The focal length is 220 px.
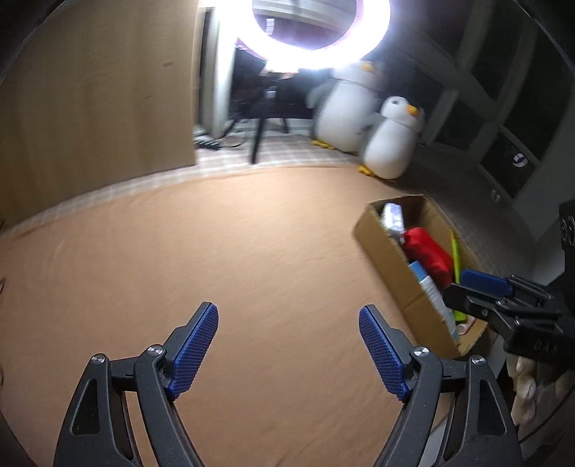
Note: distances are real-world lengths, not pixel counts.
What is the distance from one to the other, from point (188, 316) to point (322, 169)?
0.372 meters

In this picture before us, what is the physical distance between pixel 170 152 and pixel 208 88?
0.166 m

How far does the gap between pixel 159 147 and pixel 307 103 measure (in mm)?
357

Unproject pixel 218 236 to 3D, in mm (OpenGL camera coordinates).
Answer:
(-93, 11, -285)

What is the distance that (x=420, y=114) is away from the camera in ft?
1.118

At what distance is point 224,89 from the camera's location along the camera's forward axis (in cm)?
37.4

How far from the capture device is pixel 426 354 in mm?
65

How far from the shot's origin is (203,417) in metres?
0.151

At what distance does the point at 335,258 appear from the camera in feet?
0.984

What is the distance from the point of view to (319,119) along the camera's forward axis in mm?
473

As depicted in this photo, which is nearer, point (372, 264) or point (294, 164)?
point (372, 264)

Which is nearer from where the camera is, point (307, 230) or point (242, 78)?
point (307, 230)

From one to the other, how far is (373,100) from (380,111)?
4.9 centimetres

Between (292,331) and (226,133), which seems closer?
(292,331)

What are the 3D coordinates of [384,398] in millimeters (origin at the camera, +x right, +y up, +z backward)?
(109, -174, -190)

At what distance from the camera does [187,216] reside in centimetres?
29.6

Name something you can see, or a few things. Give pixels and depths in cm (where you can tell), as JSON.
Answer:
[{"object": "mat", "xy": [179, 258], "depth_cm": 25.3}, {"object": "open cardboard box", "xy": [386, 247], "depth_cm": 27.8}, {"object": "wooden panel", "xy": [93, 89]}]

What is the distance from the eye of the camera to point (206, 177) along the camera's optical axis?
355 mm
